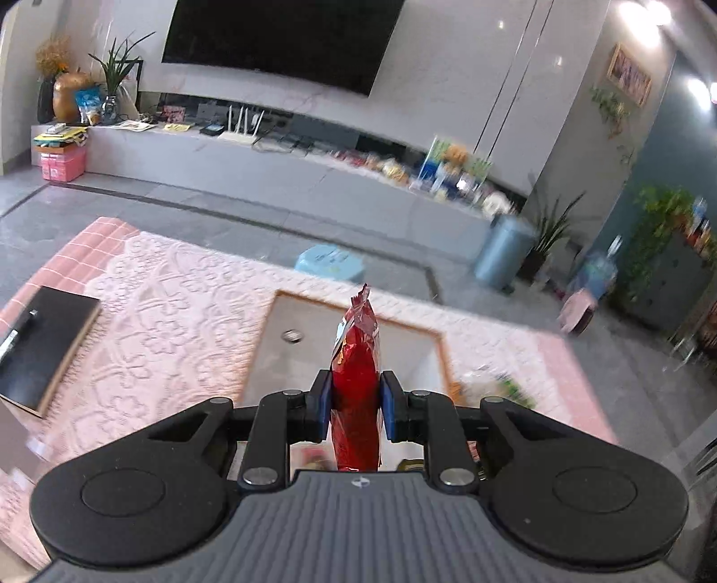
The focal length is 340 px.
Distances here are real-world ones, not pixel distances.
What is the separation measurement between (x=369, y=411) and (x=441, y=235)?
5.860ft

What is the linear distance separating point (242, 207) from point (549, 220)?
1.89 m

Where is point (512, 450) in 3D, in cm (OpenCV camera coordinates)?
(3.6, 3.5, 6.6)

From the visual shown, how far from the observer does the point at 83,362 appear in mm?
313

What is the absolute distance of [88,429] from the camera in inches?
10.15

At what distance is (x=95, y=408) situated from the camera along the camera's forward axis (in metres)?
0.28

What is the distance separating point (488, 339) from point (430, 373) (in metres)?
0.30

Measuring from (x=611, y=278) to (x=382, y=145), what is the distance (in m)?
1.88

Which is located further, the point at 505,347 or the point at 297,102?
the point at 297,102

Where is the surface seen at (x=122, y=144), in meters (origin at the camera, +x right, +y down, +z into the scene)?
(-1.338, -0.878, 1.383)

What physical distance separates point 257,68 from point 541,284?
2.19m

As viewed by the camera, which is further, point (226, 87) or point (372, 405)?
point (226, 87)

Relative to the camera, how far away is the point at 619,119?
1.50m

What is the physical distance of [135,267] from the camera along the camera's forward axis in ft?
1.55

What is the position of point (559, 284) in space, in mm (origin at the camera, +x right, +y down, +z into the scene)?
(1455, -108, 2124)

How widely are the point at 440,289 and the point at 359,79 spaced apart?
1143mm

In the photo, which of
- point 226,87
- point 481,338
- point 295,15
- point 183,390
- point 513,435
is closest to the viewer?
point 513,435

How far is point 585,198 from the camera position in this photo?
1900 millimetres

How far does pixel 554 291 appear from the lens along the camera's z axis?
2.05 meters

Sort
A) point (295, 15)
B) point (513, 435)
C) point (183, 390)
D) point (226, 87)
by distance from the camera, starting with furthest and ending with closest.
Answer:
point (226, 87) → point (295, 15) → point (183, 390) → point (513, 435)

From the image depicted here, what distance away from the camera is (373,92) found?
1.56 meters

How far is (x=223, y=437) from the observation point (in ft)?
0.27

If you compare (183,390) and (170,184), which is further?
(170,184)
